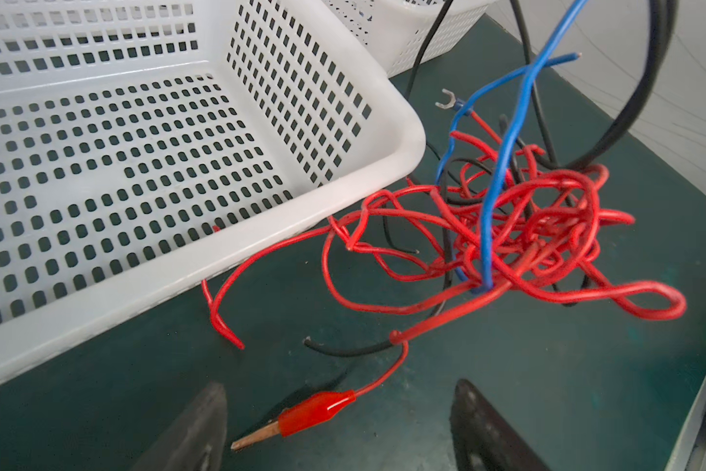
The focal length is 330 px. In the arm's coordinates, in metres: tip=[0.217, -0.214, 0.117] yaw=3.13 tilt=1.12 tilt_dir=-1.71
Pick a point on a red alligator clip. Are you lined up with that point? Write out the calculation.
Red alligator clip: at (316, 413)
Spot straight below the gripper: (282, 441)
Error right in the image ≈ 0.017 m
Error up in the image ≈ 0.012 m
Image right, in the arm's axes = (cos(yaw), sin(yaw)) = (cos(3.13), sin(3.13)) = (-1.000, 0.012)
Image up, in the arm's axes = (-sin(yaw), cos(yaw)) = (-0.012, -1.000)
Move = error right × image right + error up × image up = 0.017 × (-1.000, 0.012) + 0.012 × (-0.012, -1.000) = (-0.017, -0.012) m
Goal = tip + move = (0.217, -0.214) + (-0.017, -0.012) = (0.200, -0.226) m
Length of the move = √((-0.017)² + (-0.012)²) = 0.021 m
Lined up (within 0.02 m)? 0.021 ≥ 0.02, so no
